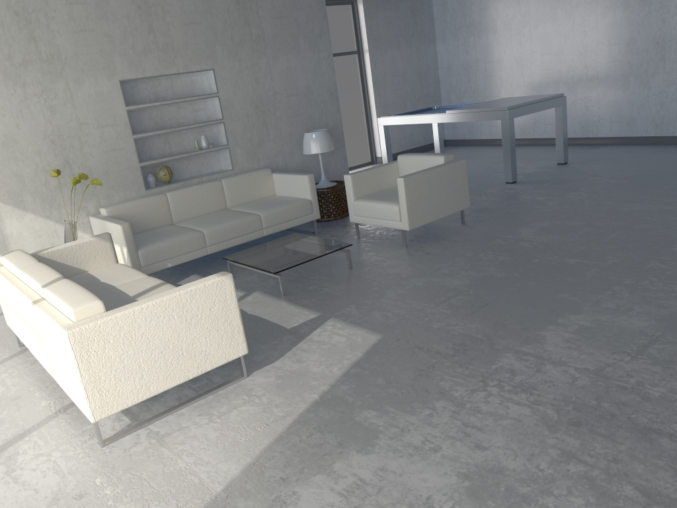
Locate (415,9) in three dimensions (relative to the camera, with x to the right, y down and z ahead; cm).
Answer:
(124, -393, 943)

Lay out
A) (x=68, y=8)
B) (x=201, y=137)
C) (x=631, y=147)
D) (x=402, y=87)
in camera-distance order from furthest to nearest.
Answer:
(x=402, y=87) > (x=631, y=147) > (x=201, y=137) > (x=68, y=8)

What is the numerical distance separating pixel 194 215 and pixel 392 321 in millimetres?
2704

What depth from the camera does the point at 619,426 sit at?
7.41 ft

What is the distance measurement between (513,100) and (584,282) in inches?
161

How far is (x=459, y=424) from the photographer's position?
2.42m

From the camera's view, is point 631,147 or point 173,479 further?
point 631,147

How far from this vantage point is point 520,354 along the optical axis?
2.89 metres

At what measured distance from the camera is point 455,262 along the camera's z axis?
435 centimetres

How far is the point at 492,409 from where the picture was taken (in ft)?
8.15

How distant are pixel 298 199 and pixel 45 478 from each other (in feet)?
11.6

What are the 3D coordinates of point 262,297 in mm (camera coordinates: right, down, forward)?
(-544, 316, 4215)

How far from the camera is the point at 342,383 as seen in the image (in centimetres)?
288

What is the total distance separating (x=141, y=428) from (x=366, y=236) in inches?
121

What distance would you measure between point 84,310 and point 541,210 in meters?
4.17

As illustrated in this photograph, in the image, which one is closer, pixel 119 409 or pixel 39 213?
pixel 119 409

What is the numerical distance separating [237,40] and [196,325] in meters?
3.87

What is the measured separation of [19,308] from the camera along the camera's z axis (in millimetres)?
3256

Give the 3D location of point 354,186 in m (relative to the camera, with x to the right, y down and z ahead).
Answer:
(0.14, -0.60, 5.21)

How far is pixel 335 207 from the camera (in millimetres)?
6156

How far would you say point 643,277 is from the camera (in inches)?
141

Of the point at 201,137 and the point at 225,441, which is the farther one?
the point at 201,137

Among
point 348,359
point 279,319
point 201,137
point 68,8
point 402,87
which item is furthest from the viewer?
point 402,87
